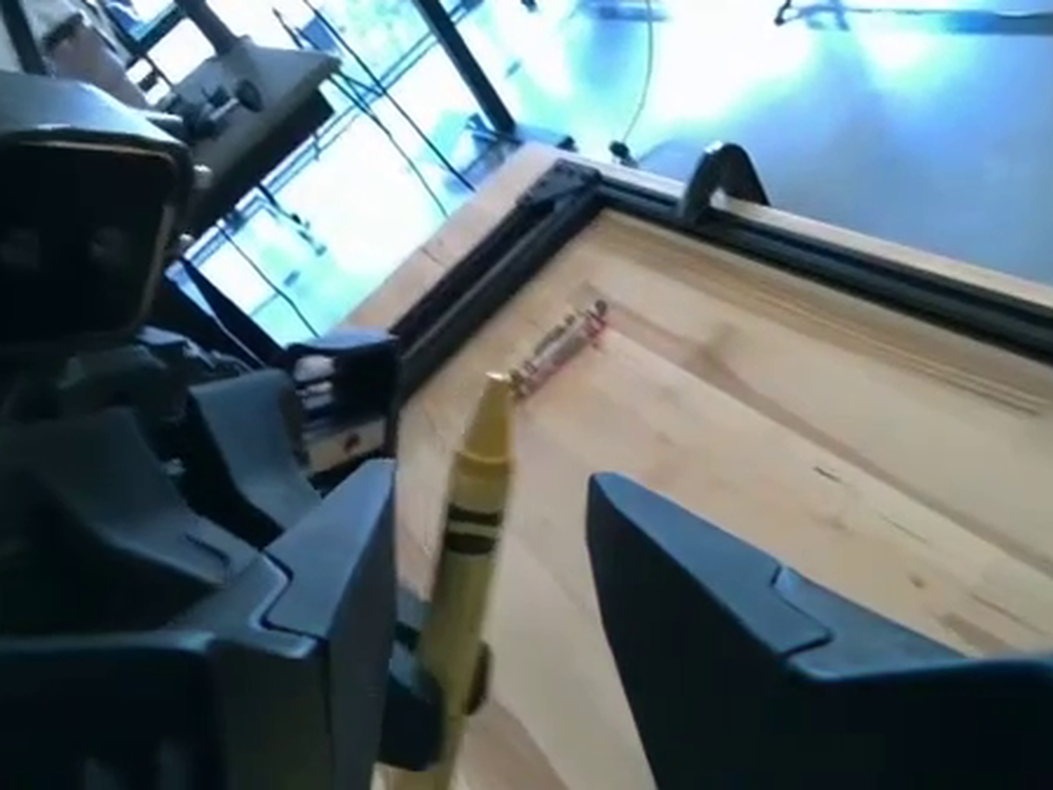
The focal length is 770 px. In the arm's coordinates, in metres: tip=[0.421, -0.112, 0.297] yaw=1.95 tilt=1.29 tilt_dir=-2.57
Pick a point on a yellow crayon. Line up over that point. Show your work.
Yellow crayon: pixel (481, 460)
Where the gripper would land: (514, 497)
Error right in the image ≈ 0.002 m
Error up in the image ≈ -0.003 m
Image right, in the arm's axes = (cos(yaw), sin(yaw)) = (cos(1.95), sin(1.95)) = (-0.370, 0.929)
Image up, in the arm's axes = (-sin(yaw), cos(yaw)) = (-0.929, -0.370)
Move = error right × image right + error up × image up = 0.002 × (-0.370, 0.929) + (-0.003) × (-0.929, -0.370) = (0.002, 0.003) m
Goal = tip + move = (0.421, -0.112) + (0.002, 0.003) = (0.423, -0.109) m
Length of the move = √(0.002² + 0.003²) = 0.004 m
Lined up before the move (within 0.02 m)? 0.004 < 0.02, so yes
